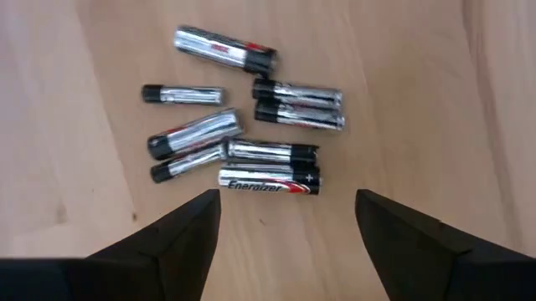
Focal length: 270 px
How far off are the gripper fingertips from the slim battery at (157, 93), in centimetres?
8.8 cm.
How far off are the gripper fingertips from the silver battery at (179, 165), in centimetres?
6.4 cm.
